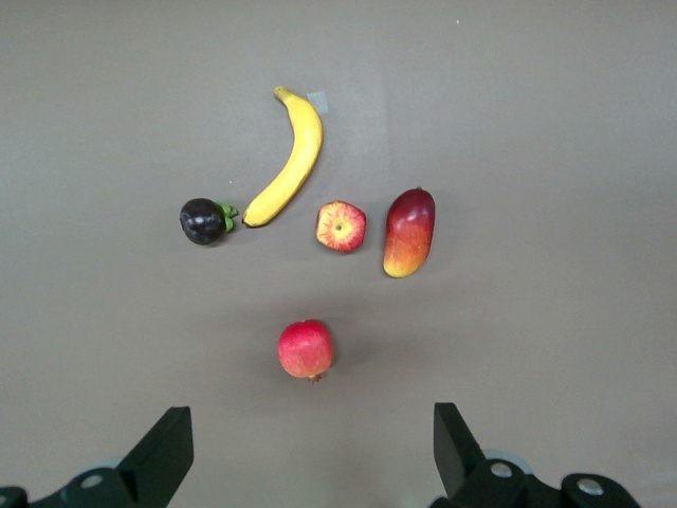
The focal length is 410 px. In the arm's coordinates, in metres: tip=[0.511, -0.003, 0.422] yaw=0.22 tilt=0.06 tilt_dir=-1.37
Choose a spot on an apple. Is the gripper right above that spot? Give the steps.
Apple: at (342, 228)
Going straight down, the gripper lands at: (335, 256)
Error right in the image ≈ 0.011 m
Error up in the image ≈ 0.046 m
Image right, in the arm's axes = (cos(yaw), sin(yaw)) = (cos(0.22), sin(0.22)) = (0.976, 0.218)
Image up, in the arm's axes = (-sin(yaw), cos(yaw)) = (-0.218, 0.976)
Move = error right × image right + error up × image up = 0.011 × (0.976, 0.218) + 0.046 × (-0.218, 0.976) = (0.001, 0.047) m
New position = tip + move = (0.511, -0.003) + (0.001, 0.047) = (0.512, 0.044) m
Length of the move = √(0.001² + 0.047²) = 0.047 m
Lined up (within 0.02 m)? 0.047 ≥ 0.02, so no
